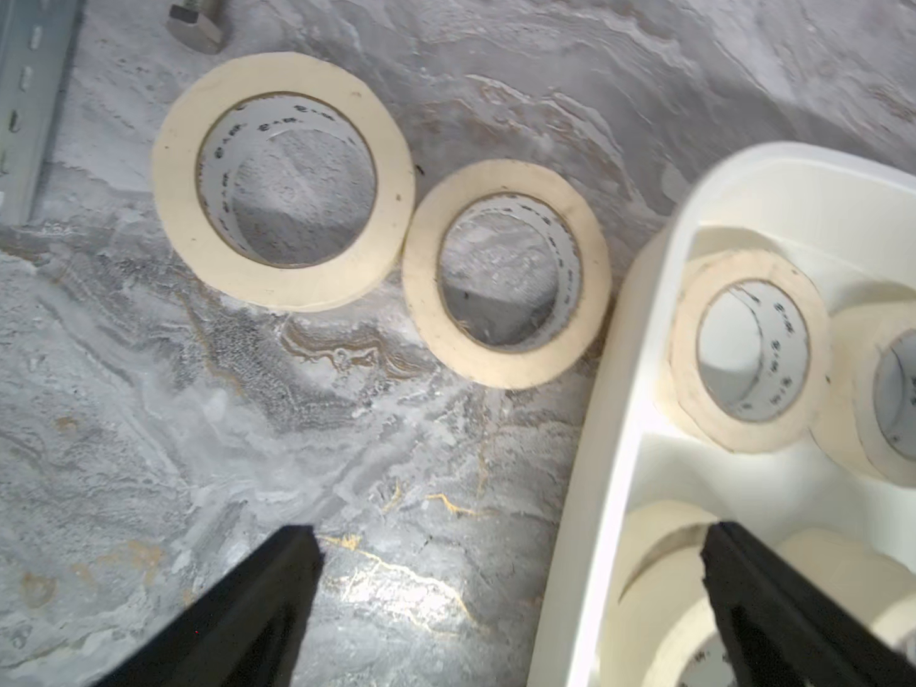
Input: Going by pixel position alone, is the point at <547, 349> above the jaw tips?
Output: yes
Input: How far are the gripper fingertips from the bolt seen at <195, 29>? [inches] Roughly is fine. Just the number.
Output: 11
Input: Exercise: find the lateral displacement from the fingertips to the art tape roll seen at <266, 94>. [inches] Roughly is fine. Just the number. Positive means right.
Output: -5
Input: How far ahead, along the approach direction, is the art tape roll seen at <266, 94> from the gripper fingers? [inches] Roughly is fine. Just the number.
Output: 6
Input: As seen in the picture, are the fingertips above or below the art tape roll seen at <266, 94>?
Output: below
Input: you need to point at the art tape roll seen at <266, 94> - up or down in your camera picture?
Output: up
